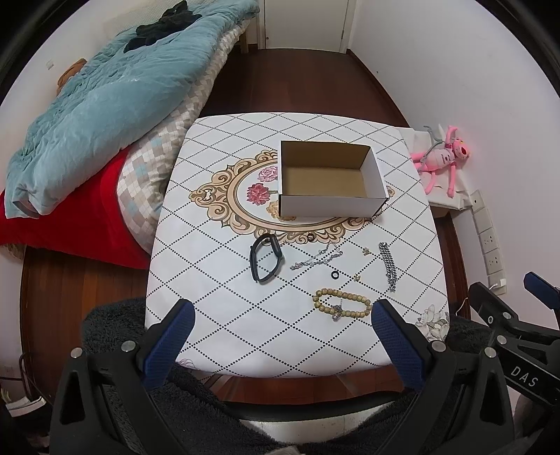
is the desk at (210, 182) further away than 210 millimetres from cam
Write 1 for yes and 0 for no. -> 1
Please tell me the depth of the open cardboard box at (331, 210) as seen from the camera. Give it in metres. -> 0.345 metres.
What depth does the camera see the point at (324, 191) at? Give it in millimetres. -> 386 millimetres.
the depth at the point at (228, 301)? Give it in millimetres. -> 313 millimetres.
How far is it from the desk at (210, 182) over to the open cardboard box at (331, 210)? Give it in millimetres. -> 233 millimetres.
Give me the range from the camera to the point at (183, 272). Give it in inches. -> 12.9 inches.
